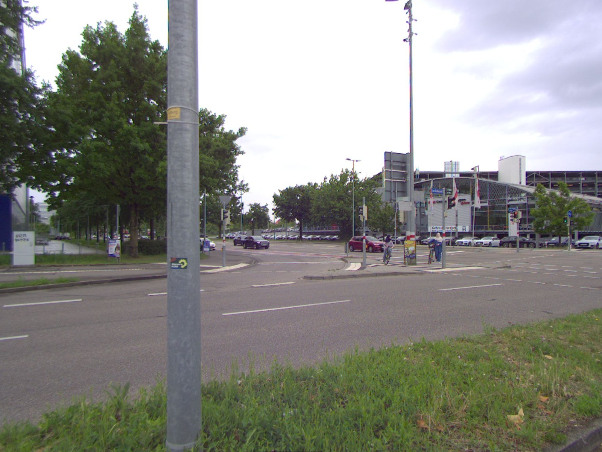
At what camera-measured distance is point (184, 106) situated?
2044 mm

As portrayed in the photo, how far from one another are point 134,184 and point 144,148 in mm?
5630

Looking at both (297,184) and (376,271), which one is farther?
(297,184)

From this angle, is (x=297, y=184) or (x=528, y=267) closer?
(x=528, y=267)

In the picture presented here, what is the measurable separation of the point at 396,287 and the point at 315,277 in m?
3.00

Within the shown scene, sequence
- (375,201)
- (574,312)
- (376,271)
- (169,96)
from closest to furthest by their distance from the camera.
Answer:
(169,96) → (574,312) → (376,271) → (375,201)

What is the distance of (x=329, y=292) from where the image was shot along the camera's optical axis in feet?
30.4

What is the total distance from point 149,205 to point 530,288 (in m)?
22.3

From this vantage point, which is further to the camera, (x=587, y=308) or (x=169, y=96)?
(x=587, y=308)

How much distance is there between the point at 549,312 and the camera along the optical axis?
22.9ft

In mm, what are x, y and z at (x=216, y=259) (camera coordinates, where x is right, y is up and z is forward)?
(-5326, -2025, 23043)

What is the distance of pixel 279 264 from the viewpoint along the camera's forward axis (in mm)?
19569

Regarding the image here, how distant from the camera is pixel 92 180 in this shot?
23.9 m

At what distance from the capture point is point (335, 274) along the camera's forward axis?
42.1ft

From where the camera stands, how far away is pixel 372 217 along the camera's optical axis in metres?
58.1

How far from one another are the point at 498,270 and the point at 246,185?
27.2m

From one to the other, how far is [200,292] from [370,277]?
564 centimetres

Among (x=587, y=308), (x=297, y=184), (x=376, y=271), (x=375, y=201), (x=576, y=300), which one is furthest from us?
(x=297, y=184)

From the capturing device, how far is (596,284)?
36.8ft

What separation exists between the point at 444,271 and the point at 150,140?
1754cm

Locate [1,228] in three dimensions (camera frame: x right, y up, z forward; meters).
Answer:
(-25.45, -0.17, 30.57)

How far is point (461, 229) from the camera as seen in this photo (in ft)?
222

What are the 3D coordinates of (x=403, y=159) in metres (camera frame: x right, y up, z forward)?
(6.11, 3.84, 22.53)
